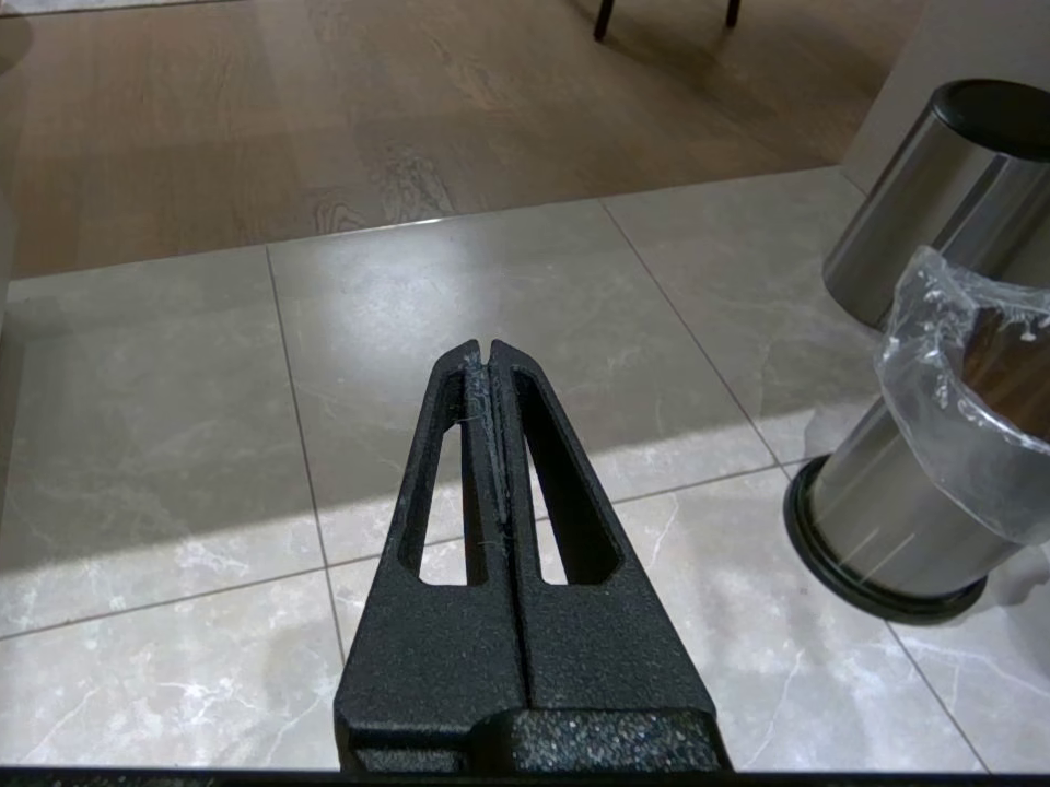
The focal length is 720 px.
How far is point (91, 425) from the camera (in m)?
0.95
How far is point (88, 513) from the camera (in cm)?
86.9
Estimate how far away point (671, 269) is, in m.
1.20
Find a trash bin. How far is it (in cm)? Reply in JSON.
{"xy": [999, 143], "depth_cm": 88.7}
